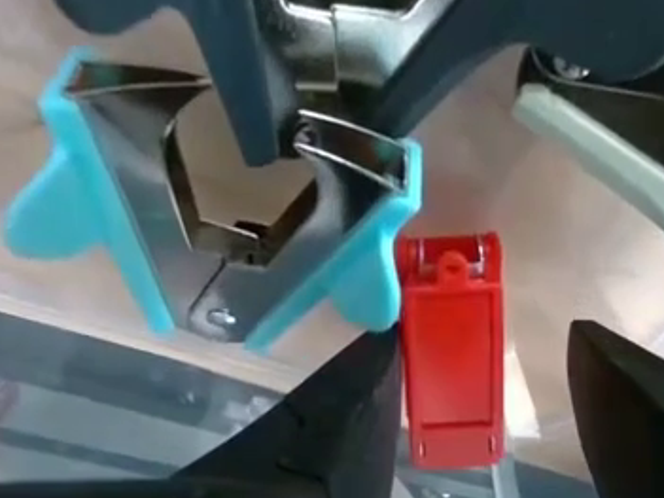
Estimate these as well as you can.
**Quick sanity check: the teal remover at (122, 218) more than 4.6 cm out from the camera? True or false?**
True.

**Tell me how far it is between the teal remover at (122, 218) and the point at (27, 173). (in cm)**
3.2 cm.

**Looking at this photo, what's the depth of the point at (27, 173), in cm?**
11.1 cm.

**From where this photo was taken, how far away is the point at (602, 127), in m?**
0.080 m.

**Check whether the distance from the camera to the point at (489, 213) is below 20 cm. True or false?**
True.

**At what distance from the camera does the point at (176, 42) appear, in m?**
0.087 m.

